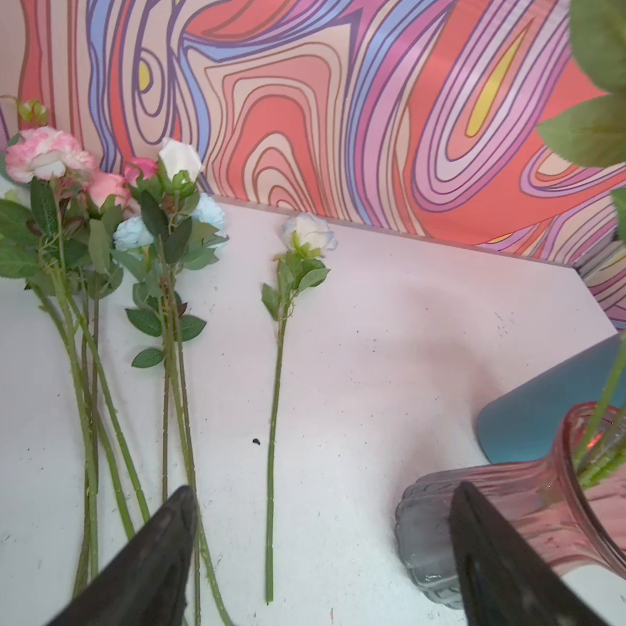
1. Looking at the gripper, is the single pale flower located at column 277, row 352 off to its left or its right?
left
2. State the lateral offset of the blue cup located at column 576, row 390 with respect to the gripper tips.
Something like 25.4 cm to the right.
3. How far back from the lens is the blue cup located at column 576, row 390?
Somewhere near 34.6 cm.
